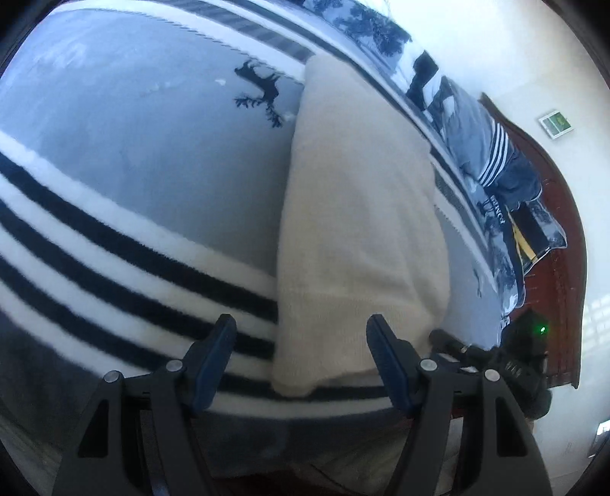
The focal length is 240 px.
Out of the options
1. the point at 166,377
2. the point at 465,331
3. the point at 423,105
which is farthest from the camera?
the point at 423,105

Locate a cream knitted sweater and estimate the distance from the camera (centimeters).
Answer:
(355,229), 16.3 centimeters

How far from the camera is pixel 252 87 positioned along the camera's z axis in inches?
7.20

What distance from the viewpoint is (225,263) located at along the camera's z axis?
129 mm

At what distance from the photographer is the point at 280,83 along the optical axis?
21.2 cm

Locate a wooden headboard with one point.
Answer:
(570, 280)

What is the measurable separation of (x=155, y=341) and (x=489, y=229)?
109.4 cm

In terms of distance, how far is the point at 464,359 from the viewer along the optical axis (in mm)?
168

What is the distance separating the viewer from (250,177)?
0.509ft

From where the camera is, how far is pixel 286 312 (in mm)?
125

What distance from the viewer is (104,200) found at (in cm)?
9.2

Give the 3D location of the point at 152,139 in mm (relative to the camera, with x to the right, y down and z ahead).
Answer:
(-97, -75, 115)

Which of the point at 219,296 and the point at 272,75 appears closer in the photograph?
the point at 219,296

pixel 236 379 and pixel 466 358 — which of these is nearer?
pixel 236 379

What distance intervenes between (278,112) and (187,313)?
0.190 m

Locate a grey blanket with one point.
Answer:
[153, 153]

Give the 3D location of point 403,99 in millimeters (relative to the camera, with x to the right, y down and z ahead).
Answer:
(314, -484, 561)

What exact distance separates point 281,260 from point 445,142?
0.927 m

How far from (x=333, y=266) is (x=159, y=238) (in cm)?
10.4

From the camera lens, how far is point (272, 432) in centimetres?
11.3
